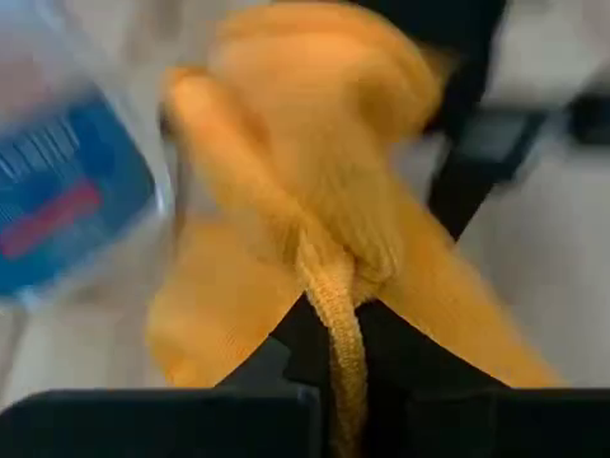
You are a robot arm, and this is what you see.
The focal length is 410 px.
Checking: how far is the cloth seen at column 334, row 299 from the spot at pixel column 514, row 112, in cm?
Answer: Close to 10.6 centimetres.
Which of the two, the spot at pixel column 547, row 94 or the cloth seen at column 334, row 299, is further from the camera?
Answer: The spot at pixel column 547, row 94 is further.
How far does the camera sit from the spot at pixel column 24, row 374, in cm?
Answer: 17.9 centimetres.
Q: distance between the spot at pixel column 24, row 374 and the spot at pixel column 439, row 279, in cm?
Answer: I get 18.4 centimetres.
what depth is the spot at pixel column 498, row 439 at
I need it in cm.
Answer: 3.7 centimetres, roughly.
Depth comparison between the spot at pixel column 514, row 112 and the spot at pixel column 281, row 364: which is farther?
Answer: The spot at pixel column 514, row 112 is the more distant one.
